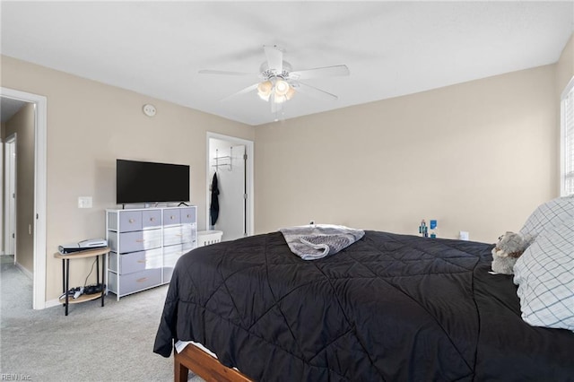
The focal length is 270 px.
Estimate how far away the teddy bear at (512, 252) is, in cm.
127.6
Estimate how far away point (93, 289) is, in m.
2.879
